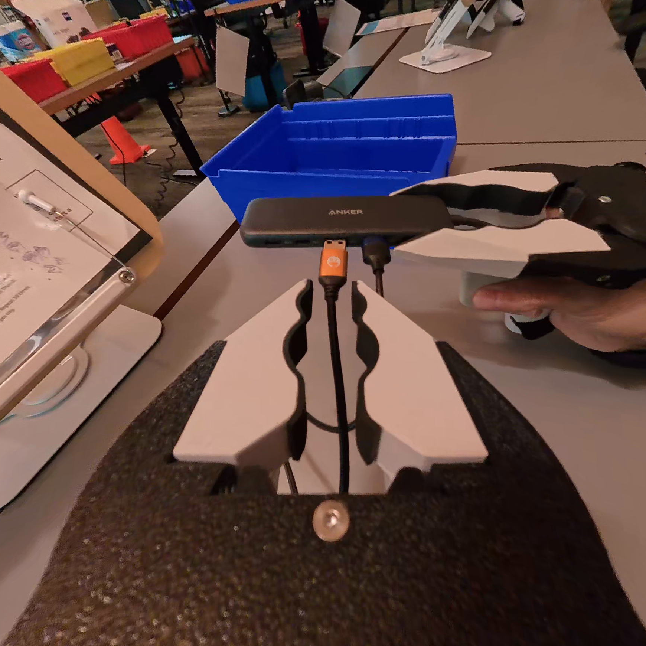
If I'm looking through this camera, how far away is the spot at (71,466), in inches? 11.5
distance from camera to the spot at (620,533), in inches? 7.2
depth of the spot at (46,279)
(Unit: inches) 9.8
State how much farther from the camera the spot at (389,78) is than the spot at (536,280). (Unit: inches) 24.4
